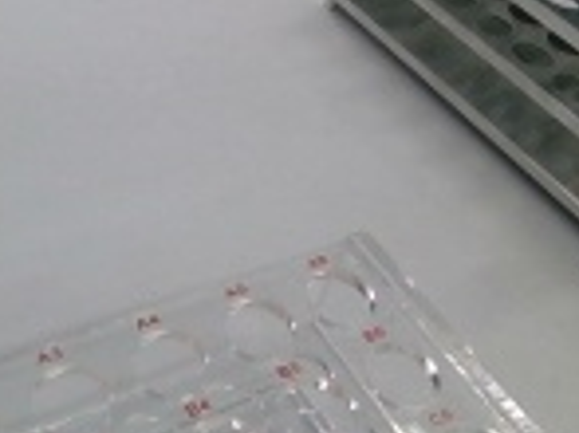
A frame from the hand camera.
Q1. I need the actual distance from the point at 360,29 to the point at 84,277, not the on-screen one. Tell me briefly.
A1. Approximately 214 millimeters.

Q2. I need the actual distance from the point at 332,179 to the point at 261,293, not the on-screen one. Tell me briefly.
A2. Approximately 148 millimeters.

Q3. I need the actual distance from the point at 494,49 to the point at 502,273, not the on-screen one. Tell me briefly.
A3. Approximately 95 millimeters.

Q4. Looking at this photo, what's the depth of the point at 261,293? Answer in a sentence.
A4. The camera is 213 millimeters from the point at 261,293.

